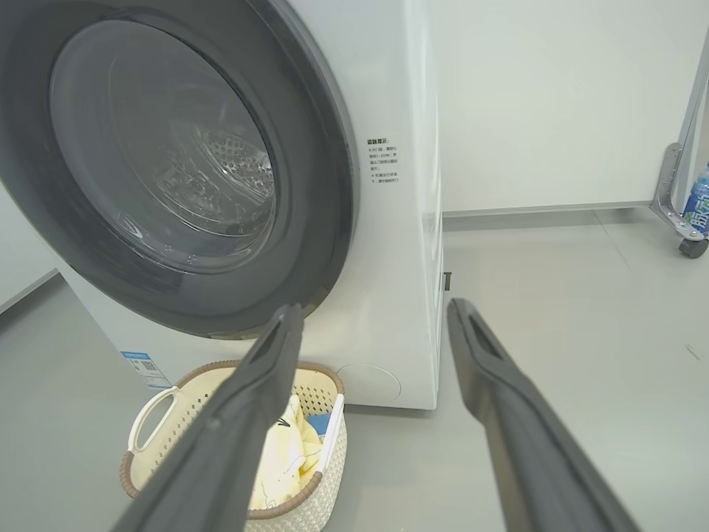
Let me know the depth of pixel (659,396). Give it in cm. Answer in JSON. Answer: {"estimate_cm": 54.9}
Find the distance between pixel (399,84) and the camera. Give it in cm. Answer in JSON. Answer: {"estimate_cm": 32.2}
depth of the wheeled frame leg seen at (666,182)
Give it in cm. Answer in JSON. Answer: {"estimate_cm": 87.9}
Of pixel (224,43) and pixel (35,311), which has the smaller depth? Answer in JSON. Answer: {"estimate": "pixel (224,43)"}
